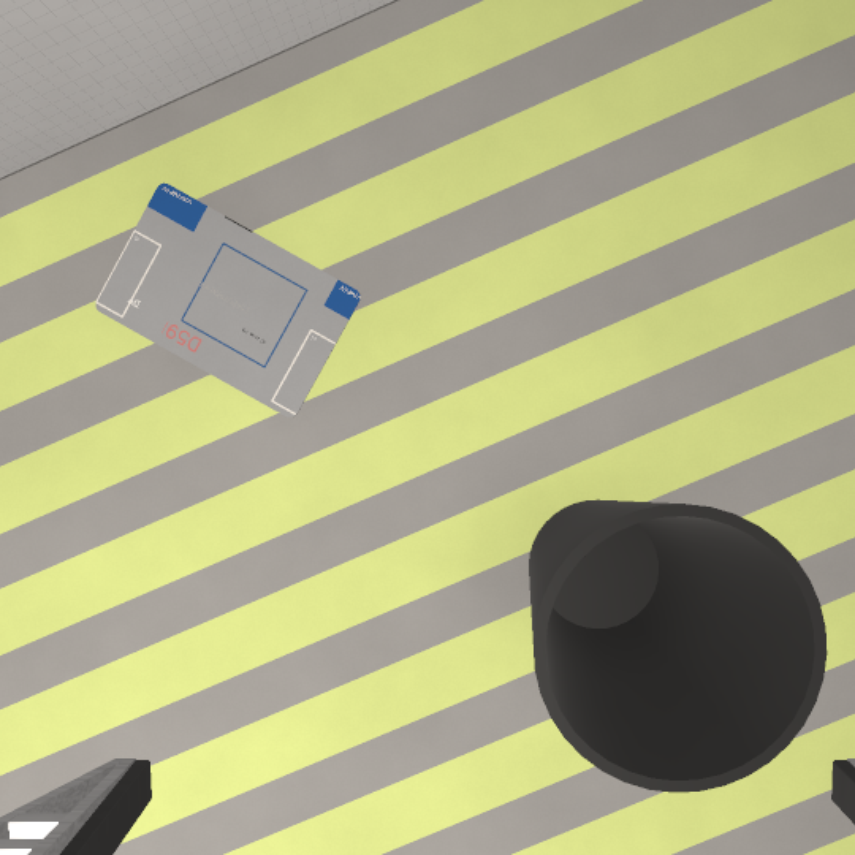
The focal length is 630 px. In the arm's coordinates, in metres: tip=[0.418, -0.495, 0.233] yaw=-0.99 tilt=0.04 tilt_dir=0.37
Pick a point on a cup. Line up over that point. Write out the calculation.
Cup: pixel (673, 642)
Going straight down, the gripper lands at: (456, 561)
Offset right in the picture ~ 0.071 m
Offset up in the picture ~ -0.020 m
Picture right, in the arm's axes = (cos(yaw), sin(yaw)) = (cos(-0.99), sin(-0.99)) = (0.549, -0.836)
Picture up, in the arm's axes = (-sin(yaw), cos(yaw)) = (0.836, 0.549)
Move = offset right * picture right + offset up * picture up = 0.071 * (0.549, -0.836) + (-0.020) * (0.836, 0.549) = (0.022, -0.070) m
Target = tip + move = (0.418, -0.495) + (0.022, -0.070) = (0.440, -0.565) m
Length of the move = sqrt(0.022**2 + (-0.070)**2) = 0.073 m
Already lined up (within 0.02 m)? 0.073 >= 0.02, so no
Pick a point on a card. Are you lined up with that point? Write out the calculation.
Card: pixel (227, 300)
Going straight down, the gripper lands at: (456, 561)
Offset right in the picture ~ -0.083 m
Offset up in the picture ~ 0.099 m
Picture right, in the arm's axes = (cos(yaw), sin(yaw)) = (cos(-0.99), sin(-0.99)) = (0.549, -0.836)
Picture up, in the arm's axes = (-sin(yaw), cos(yaw)) = (0.836, 0.549)
Move = offset right * picture right + offset up * picture up = -0.083 * (0.549, -0.836) + 0.099 * (0.836, 0.549) = (0.037, 0.124) m
Target = tip + move = (0.418, -0.495) + (0.037, 0.124) = (0.455, -0.371) m
Length of the move = sqrt(0.037**2 + 0.124**2) = 0.129 m
Lined up (within 0.02 m)? 0.129 >= 0.02, so no
